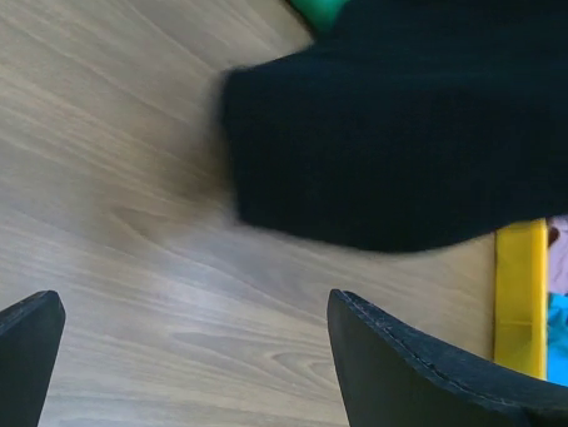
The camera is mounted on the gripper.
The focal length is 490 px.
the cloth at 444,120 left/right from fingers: Right: 10.4 cm.
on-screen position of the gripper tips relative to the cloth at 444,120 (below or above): Below.
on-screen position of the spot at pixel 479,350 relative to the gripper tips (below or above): Below.
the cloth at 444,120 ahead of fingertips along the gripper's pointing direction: 9.0 cm.
